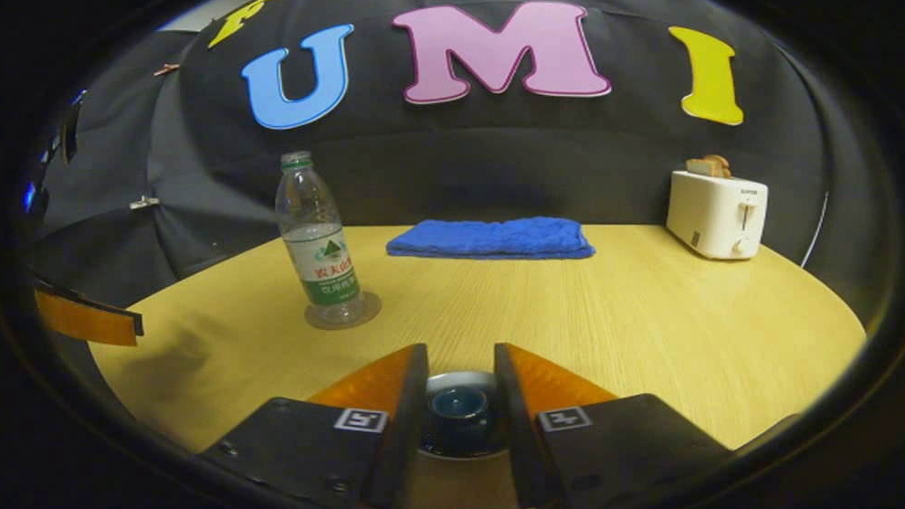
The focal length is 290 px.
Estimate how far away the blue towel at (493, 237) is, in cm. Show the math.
Physical span: about 35.1 cm
Opposite edges: (397, 237), (584, 237)
Apparent span = 584 - 397 = 187 px
Distance from the camera = focal length * physical span / apparent span = 290 * 35.1 / 187 = 54.4 cm
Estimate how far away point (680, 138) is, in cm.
44.7
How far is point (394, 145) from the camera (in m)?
0.582
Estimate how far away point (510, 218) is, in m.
0.629
